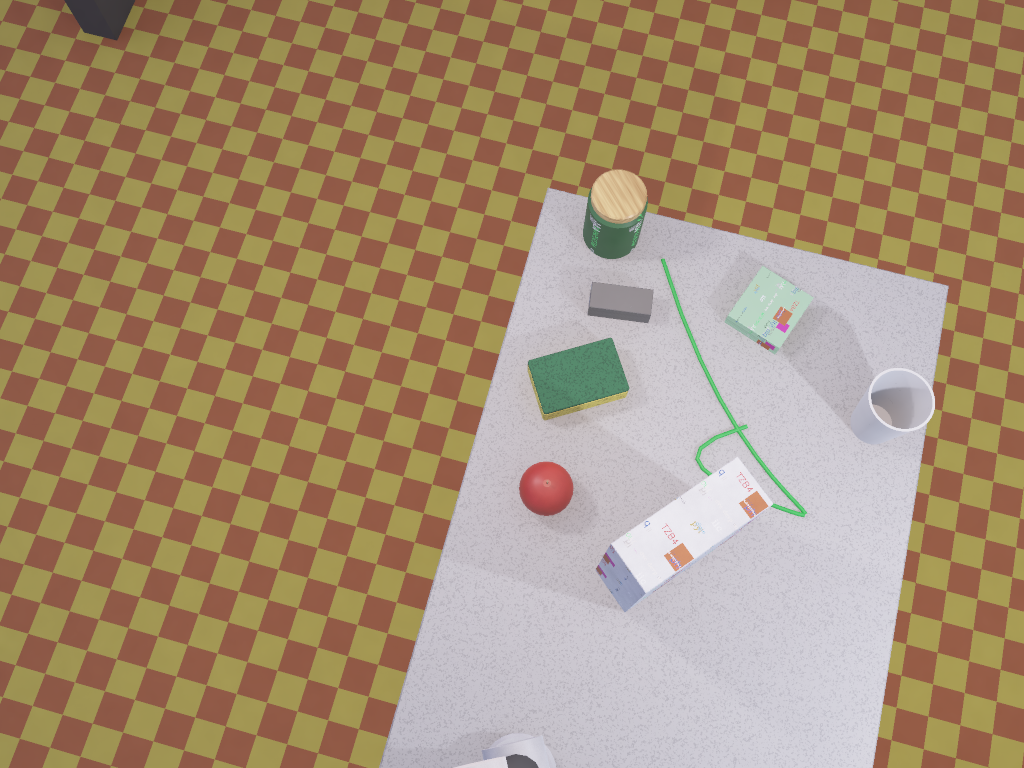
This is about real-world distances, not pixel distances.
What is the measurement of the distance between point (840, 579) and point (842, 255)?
1036mm

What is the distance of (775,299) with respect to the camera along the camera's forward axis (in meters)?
1.366

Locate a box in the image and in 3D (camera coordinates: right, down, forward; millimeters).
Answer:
(768,310), at (330, -95, 1361)

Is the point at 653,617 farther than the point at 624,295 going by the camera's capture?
No

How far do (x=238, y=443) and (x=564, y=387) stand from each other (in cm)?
92.6

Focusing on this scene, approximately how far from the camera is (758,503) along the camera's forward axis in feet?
3.626

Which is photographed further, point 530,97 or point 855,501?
point 530,97

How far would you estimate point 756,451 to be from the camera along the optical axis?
4.369 ft

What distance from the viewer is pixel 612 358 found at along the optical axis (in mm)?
1331

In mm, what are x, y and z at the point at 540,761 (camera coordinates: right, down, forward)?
(29, 387, 1082)

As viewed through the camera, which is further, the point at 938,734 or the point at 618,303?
the point at 938,734

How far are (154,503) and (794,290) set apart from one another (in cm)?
125.8

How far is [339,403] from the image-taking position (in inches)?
80.68

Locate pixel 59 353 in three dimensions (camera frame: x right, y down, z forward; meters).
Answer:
(-0.890, -0.060, 2.077)

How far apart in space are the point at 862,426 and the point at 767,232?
946mm

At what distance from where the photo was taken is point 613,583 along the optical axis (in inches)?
48.06

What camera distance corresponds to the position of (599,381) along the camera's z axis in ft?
4.337

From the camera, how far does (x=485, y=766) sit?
2.364 feet
